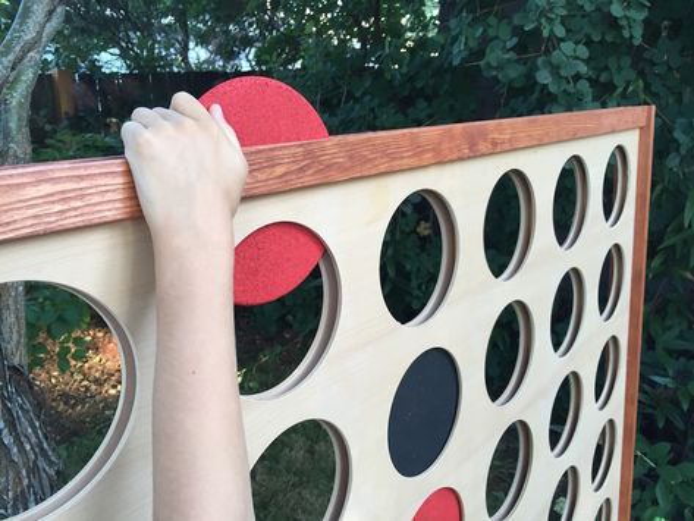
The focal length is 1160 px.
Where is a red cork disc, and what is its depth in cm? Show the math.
Location: (273, 241)
Endpoints: (261, 77), (276, 297)
Apparent span = sqrt((276 - 261)**2 + (297 - 77)**2) = 221 px
Physical span ~ 14.5 cm
Distance = focal length * physical span / apparent span = 1160 * 14.5 / 221 = 76.1 cm
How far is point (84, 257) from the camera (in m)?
0.652
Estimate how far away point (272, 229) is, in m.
0.753
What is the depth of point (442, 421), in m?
0.914
